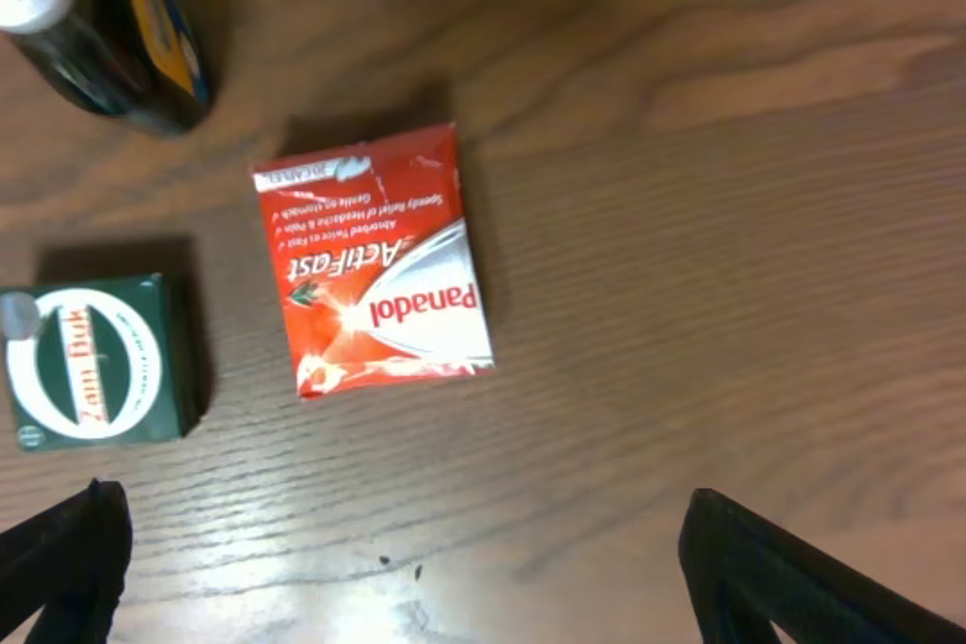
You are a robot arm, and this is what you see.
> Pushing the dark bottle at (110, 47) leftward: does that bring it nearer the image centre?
No.
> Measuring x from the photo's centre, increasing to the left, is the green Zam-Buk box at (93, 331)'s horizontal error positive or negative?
Positive.
